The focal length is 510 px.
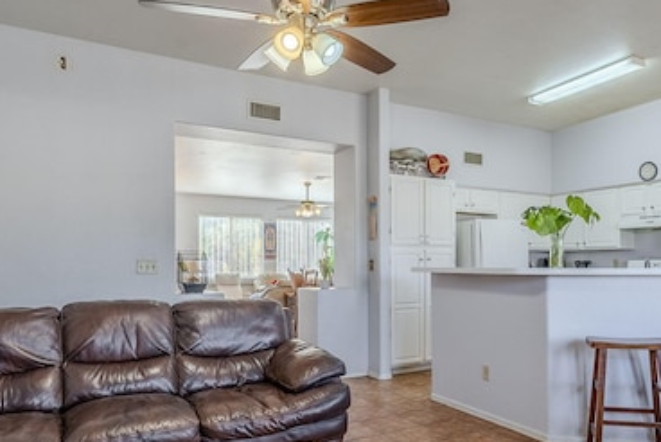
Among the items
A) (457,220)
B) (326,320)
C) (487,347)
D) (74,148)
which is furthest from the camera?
(457,220)

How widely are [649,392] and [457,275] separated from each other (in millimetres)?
1638

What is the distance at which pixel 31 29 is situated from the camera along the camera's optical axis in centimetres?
431

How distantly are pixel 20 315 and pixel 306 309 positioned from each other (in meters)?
2.84

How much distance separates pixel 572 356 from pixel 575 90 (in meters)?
3.07

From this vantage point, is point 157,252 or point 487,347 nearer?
point 487,347

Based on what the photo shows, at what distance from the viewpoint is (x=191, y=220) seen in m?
11.5

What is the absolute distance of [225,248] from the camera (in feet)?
38.5

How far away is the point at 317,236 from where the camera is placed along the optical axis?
11.8 meters

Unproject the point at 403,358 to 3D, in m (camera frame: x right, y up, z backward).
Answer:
(0.80, -1.49, -5.29)

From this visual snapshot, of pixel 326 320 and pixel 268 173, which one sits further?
pixel 268 173

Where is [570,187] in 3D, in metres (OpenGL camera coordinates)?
(3.18, 0.43, -6.40)

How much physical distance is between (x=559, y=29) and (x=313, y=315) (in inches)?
137

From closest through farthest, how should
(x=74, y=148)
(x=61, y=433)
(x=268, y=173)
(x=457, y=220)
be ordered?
(x=61, y=433) → (x=74, y=148) → (x=457, y=220) → (x=268, y=173)

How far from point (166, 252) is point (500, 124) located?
429 centimetres

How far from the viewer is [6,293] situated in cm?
409

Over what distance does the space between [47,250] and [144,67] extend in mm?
1697

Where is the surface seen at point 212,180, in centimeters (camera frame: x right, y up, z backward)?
(-210, 70, -982)

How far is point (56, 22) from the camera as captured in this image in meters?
4.17

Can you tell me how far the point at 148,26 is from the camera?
4.12m

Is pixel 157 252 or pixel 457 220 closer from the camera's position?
pixel 157 252

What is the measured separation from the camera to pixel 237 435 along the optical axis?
264 centimetres

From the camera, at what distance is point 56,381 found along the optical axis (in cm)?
293
